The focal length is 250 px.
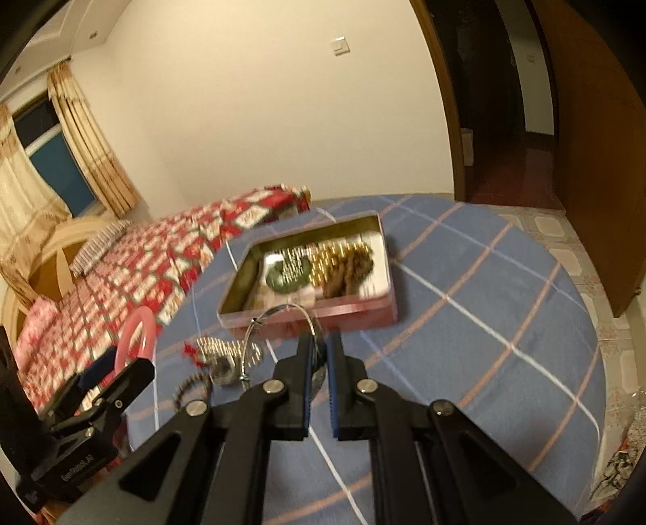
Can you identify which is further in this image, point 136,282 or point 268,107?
point 268,107

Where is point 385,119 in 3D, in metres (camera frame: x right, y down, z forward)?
(0.339, -0.765, 1.140)

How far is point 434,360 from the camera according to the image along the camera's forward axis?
0.19m

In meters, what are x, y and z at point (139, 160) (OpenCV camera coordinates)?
(-1.717, -0.998, 1.716)

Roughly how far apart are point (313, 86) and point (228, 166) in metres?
0.91

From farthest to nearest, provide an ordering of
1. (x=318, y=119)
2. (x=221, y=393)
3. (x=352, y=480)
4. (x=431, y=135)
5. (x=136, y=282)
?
(x=318, y=119), (x=431, y=135), (x=136, y=282), (x=221, y=393), (x=352, y=480)

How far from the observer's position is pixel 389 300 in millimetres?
216

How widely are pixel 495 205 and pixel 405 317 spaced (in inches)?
57.41

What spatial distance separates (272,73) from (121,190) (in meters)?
1.59

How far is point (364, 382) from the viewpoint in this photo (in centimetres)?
7.8

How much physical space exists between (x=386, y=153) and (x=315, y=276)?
47.96 inches

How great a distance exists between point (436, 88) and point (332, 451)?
1.39 meters

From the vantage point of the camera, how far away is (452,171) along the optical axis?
1201 millimetres

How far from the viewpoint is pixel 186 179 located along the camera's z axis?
1.93 metres

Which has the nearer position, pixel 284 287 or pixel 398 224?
pixel 284 287

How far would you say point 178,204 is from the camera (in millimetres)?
2166

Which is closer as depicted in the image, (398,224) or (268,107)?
(398,224)

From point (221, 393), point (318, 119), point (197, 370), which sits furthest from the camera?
point (318, 119)

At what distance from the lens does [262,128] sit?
1401 millimetres

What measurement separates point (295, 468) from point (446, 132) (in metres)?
1.42

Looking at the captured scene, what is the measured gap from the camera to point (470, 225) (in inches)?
11.49

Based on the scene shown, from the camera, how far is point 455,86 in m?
1.79

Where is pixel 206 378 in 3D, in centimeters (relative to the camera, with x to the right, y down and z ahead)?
(-13.9, 13.8, 25.0)
